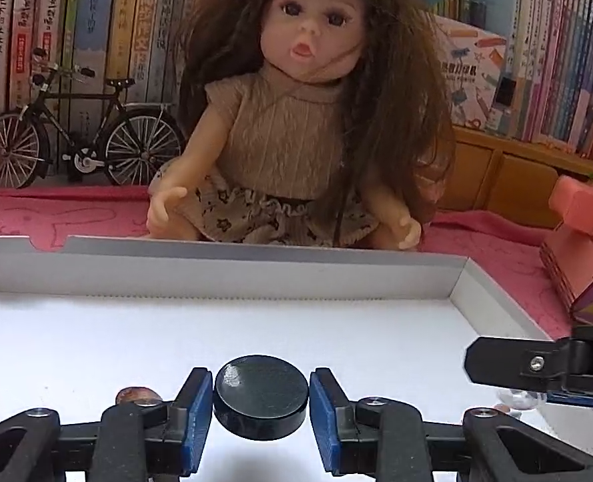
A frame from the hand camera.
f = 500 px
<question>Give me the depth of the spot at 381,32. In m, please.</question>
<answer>Around 0.291 meters</answer>
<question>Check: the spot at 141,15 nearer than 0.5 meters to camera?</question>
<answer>Yes</answer>
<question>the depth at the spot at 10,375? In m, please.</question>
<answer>Around 0.187 meters</answer>
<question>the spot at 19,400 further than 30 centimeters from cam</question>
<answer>No</answer>
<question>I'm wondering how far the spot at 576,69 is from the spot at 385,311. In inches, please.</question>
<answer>Around 16.9 inches</answer>
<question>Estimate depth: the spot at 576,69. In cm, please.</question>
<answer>Around 50.8 centimeters</answer>
